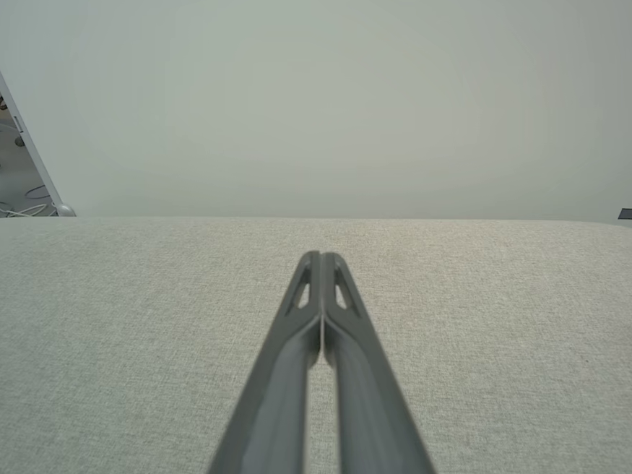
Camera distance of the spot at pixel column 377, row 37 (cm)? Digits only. 50.4
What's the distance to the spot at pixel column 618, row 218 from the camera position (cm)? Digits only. 58.3
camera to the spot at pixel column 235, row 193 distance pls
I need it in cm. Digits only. 71.3
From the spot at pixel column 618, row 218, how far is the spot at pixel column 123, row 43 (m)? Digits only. 0.888
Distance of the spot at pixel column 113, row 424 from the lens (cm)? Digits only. 22.6
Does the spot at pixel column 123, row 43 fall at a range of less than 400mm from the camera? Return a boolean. false
